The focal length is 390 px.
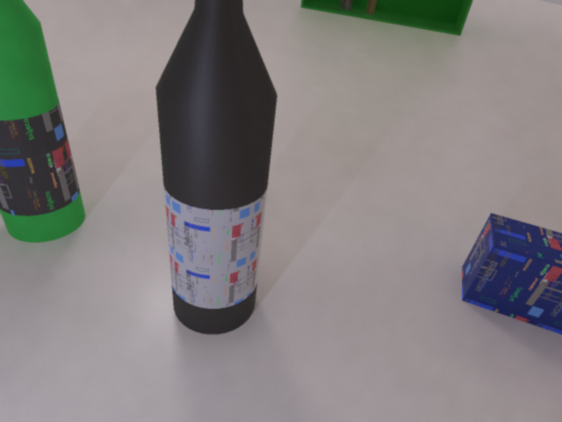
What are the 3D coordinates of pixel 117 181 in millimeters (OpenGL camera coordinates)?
(-246, 44, -582)

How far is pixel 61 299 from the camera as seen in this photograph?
1.316 ft

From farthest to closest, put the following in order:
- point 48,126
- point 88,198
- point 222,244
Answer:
point 88,198, point 48,126, point 222,244

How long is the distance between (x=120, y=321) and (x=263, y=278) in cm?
15.9

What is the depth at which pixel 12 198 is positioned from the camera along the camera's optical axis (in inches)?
16.66

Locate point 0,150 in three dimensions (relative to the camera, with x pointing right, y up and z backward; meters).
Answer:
(-0.282, 0.060, -0.389)

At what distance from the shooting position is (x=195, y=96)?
0.25 m

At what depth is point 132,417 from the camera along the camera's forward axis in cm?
31.6

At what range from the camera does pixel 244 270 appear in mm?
350

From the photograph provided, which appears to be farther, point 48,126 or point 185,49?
point 48,126

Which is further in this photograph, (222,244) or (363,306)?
(363,306)

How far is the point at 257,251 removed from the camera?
0.36 m

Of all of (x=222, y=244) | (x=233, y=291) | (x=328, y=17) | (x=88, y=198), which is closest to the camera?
(x=222, y=244)

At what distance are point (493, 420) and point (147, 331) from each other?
331 mm

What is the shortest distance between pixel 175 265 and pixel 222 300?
5.4 cm

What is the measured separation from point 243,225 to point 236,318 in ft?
0.39

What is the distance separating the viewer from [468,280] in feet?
1.51

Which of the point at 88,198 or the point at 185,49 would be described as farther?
the point at 88,198

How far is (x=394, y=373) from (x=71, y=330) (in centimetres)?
31.5

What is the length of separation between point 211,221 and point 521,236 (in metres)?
0.34

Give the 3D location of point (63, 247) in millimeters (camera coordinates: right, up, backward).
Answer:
(-258, -43, -461)

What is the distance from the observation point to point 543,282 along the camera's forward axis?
16.19 inches

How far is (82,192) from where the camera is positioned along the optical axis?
55.0 cm
